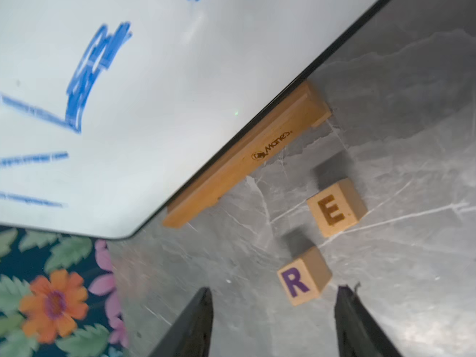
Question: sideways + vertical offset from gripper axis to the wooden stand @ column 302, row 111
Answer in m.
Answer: Move 0.024 m to the right and 0.046 m up.

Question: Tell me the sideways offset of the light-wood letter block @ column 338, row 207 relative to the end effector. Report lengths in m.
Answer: That's 0.051 m to the right.

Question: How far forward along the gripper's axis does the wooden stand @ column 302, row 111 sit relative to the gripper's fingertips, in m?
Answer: Around 0.092 m forward.

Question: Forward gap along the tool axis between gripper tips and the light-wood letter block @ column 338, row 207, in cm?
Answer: Looks like 7.4 cm.

